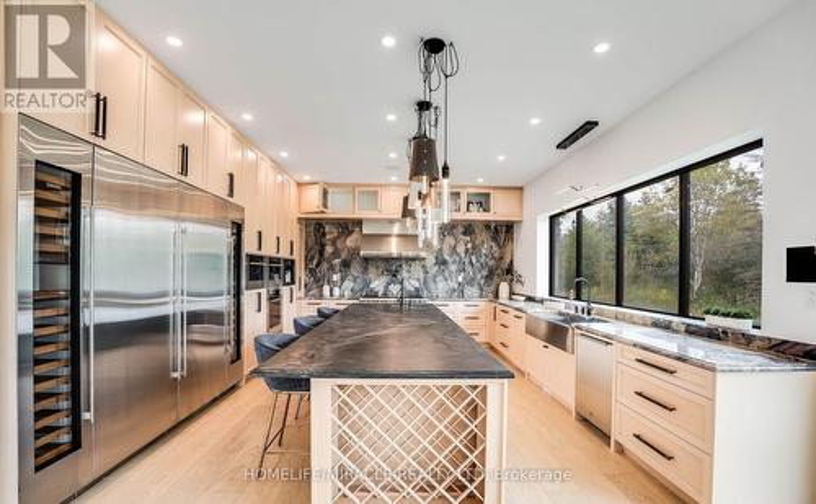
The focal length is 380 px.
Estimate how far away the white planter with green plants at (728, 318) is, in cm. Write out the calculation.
Edge pixels: (703, 315), (754, 320)
Real span: about 31.5 cm
Apparent span = sqrt((754 - 703)^2 + (320 - 315)^2) = 51 px
Distance from the camera = focal length * real span / apparent span = 380 * 31.5 / 51 = 234.7 cm
